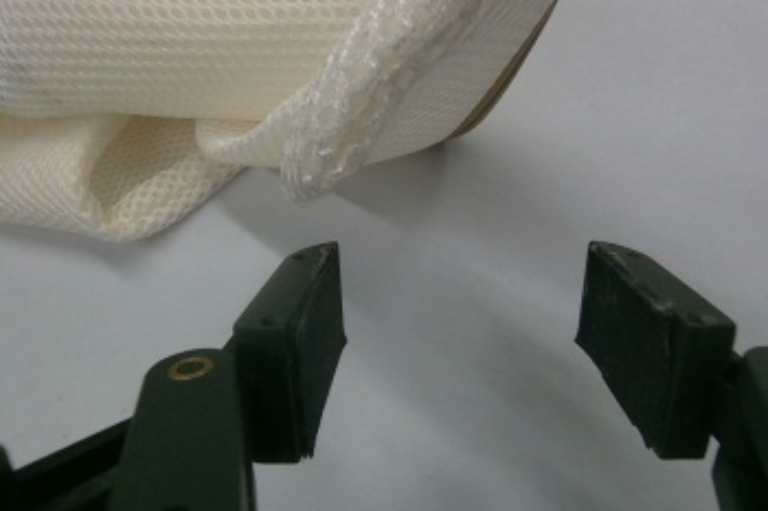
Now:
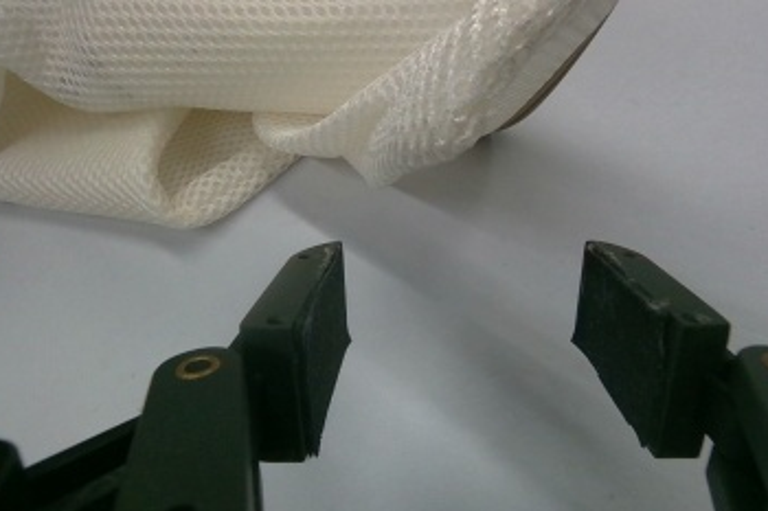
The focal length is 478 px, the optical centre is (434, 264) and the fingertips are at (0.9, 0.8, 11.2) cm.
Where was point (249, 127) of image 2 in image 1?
[188, 134]
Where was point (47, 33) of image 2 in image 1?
out of view
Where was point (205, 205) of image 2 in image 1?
[143, 216]
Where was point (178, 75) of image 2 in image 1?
[105, 80]
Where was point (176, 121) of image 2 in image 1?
[115, 128]
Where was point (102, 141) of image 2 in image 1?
[31, 149]
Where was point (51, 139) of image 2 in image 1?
out of view
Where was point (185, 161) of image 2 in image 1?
[121, 170]
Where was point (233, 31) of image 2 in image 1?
[158, 35]
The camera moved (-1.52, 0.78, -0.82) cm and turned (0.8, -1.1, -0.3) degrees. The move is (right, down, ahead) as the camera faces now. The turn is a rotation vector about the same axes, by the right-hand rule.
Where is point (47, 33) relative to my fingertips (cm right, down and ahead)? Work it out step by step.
Same point in image 1: out of view, so can't triangulate
Estimated depth ~ 17.5 cm
Right of the camera = (x - centre x) * depth / focal length = (47 - 434) * 17.5 / 478 = -14.2 cm
Down from the camera = (y - centre y) * depth / focal length = (33 - 264) * 17.5 / 478 = -8.5 cm
Offset = (right, down, depth) - fingertips = (-14.2, -8.5, 17.5) - (0.9, 0.8, 11.2) = (-15.1, -9.3, 6.3) cm
Between the fingers? no
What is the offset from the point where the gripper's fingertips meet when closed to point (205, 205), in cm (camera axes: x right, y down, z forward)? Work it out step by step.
Same point in image 1: (143, 216)
Lens distortion: small
Corrected for the turn = (143, 216) rotated by (-0.8, 1.1, 0.3) degrees = (156, 222)
Shift in x = 156 - 205 = -49 px
Pixels from centre = 156 - 434 = -278 px
Depth = (focal length * move right - pixels from centre * move ahead) / shift = (478 * (-1.52) - (-278) * (-0.82)) / (-49) = (-726.56 - 227.96) / (-49) = -954.52 / (-49) = 19.5 cm
Right of the camera = (x - centre x) * depth / focal length = (205 - 434) * 19.5 / 478 = -9.3 cm
Down from the camera = (y - centre y) * depth / focal length = (205 - 264) * 19.5 / 478 = -2.4 cm
Offset = (right, down, depth) - fingertips = (-9.3, -2.4, 19.5) - (0.9, 0.8, 11.2) = (-10.2, -3.2, 8.3) cm
Between the fingers? no
